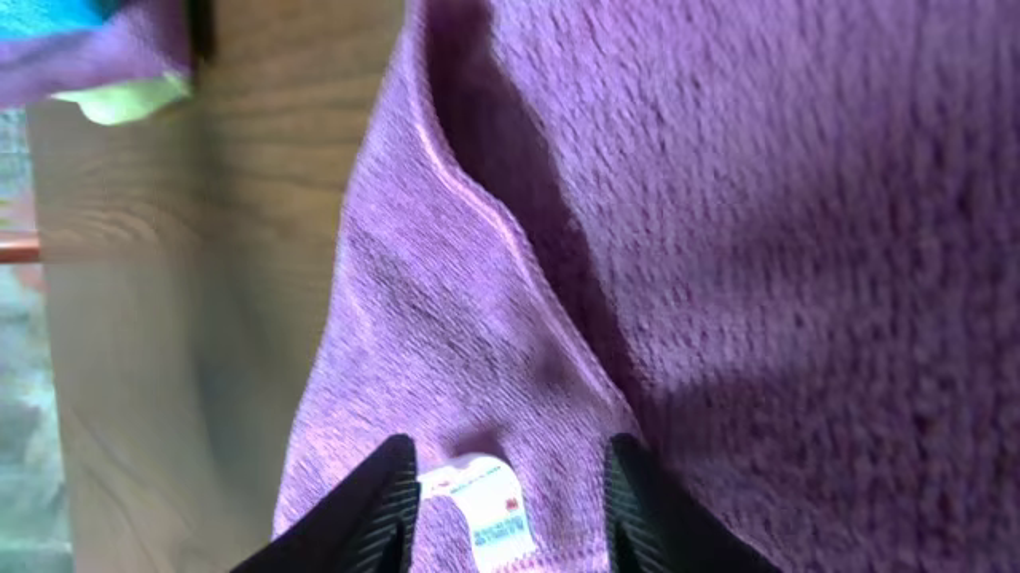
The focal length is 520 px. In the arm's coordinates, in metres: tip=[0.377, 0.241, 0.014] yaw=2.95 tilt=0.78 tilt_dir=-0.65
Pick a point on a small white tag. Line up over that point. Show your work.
Small white tag: pixel (475, 479)
Where the gripper would land: (556, 446)
Offset right in the picture ≈ -0.020 m
Offset up in the picture ≈ -0.013 m
Picture right, in the arm's axes = (cos(yaw), sin(yaw)) = (cos(2.95), sin(2.95)) = (-0.982, 0.190)
Picture up, in the arm's axes = (-sin(yaw), cos(yaw)) = (-0.190, -0.982)
Move = offset right * picture right + offset up * picture up = -0.020 * (-0.982, 0.190) + (-0.013) * (-0.190, -0.982) = (0.022, 0.009) m
Goal = tip + move = (0.377, 0.241) + (0.022, 0.009) = (0.399, 0.250) m
Length of the move = sqrt(0.022^2 + 0.009^2) = 0.024 m
Lined up to begin with (within 0.02 m)? 0.024 >= 0.02, so no
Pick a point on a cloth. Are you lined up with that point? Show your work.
Cloth: pixel (678, 244)
Where the gripper would land: (556, 446)
Offset right in the picture ≈ 0.020 m
Offset up in the picture ≈ 0.043 m
Picture right, in the arm's axes = (cos(yaw), sin(yaw)) = (cos(2.95), sin(2.95)) = (-0.982, 0.190)
Picture up, in the arm's axes = (-sin(yaw), cos(yaw)) = (-0.190, -0.982)
Move = offset right * picture right + offset up * picture up = 0.020 * (-0.982, 0.190) + 0.043 * (-0.190, -0.982) = (-0.028, -0.038) m
Goal = tip + move = (0.377, 0.241) + (-0.028, -0.038) = (0.349, 0.203) m
Length of the move = sqrt((-0.028)^2 + (-0.038)^2) = 0.047 m
Lined up (within 0.02 m)? 0.047 >= 0.02, so no
